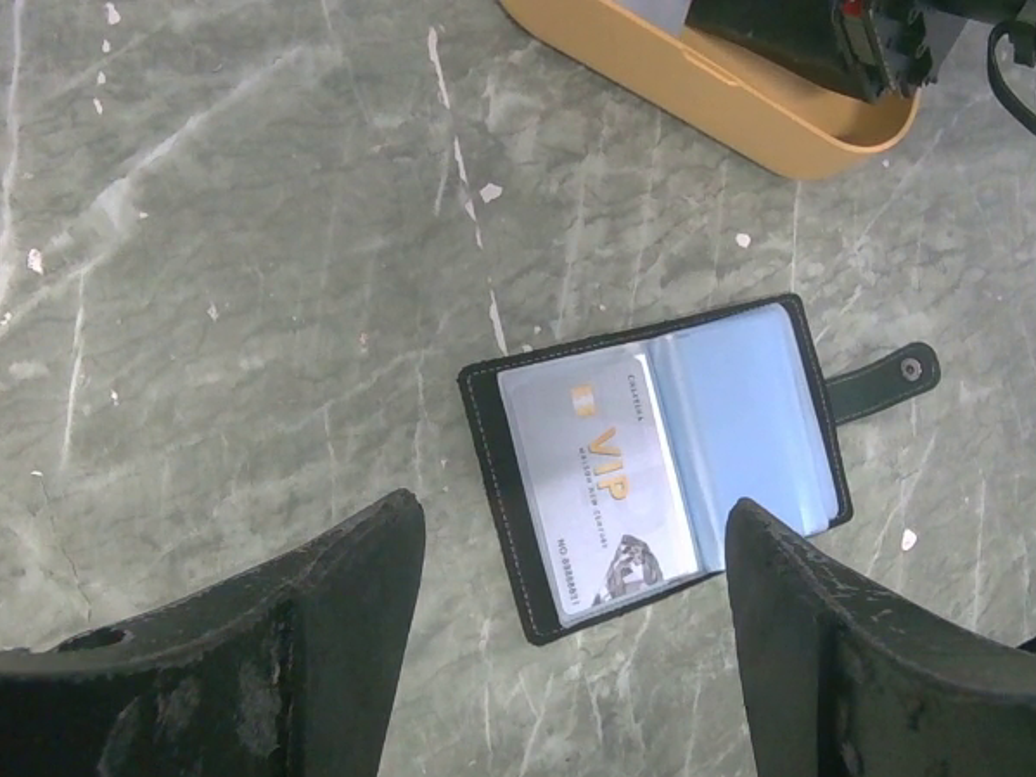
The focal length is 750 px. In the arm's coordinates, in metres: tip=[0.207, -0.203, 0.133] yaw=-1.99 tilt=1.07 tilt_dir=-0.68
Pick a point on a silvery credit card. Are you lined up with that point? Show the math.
Silvery credit card: pixel (602, 485)
Spot straight below the gripper: (431, 508)
Offset right in the picture ~ 0.060 m
Offset up in the picture ~ 0.009 m
Picture right, in the arm's axes = (cos(yaw), sin(yaw)) = (cos(-1.99), sin(-1.99)) = (-0.407, -0.913)
Picture up, in the arm's axes = (-sin(yaw), cos(yaw)) = (0.913, -0.407)
Move = offset right * picture right + offset up * picture up = 0.060 * (-0.407, -0.913) + 0.009 * (0.913, -0.407) = (-0.016, -0.058) m
Goal = tip + move = (0.207, -0.203) + (-0.016, -0.058) = (0.191, -0.261) m
Length of the move = sqrt((-0.016)**2 + (-0.058)**2) = 0.060 m
Lined up (within 0.02 m)? 0.060 >= 0.02, so no
